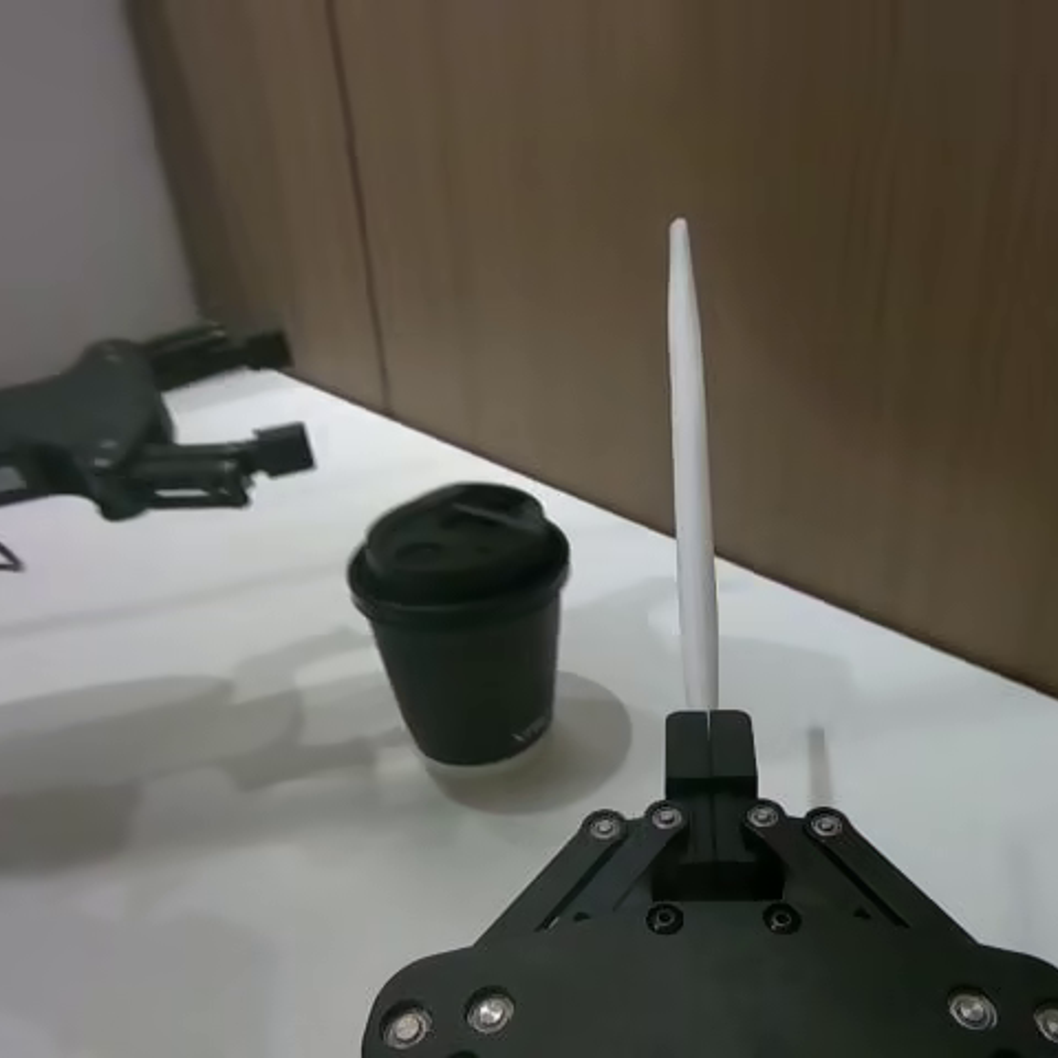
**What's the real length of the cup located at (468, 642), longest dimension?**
114 mm

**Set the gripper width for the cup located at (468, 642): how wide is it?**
78 mm

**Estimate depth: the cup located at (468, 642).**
318 mm

